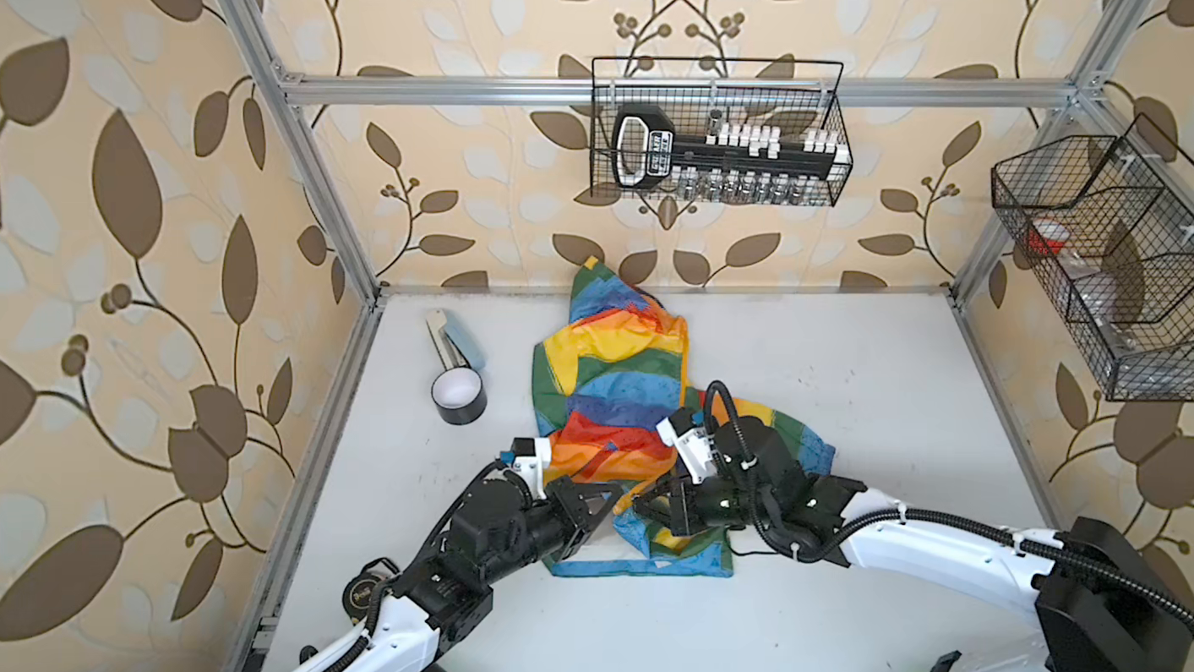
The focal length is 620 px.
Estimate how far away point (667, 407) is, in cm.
103.2
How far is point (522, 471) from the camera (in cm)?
75.5
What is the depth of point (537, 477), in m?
0.737
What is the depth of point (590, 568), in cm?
88.9
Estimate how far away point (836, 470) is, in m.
0.982
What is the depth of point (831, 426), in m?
1.033
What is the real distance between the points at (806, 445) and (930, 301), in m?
0.461
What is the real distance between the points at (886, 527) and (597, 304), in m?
0.661
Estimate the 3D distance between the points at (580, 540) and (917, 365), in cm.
73.2
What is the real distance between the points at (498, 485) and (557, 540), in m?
0.112
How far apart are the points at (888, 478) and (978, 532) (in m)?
0.477
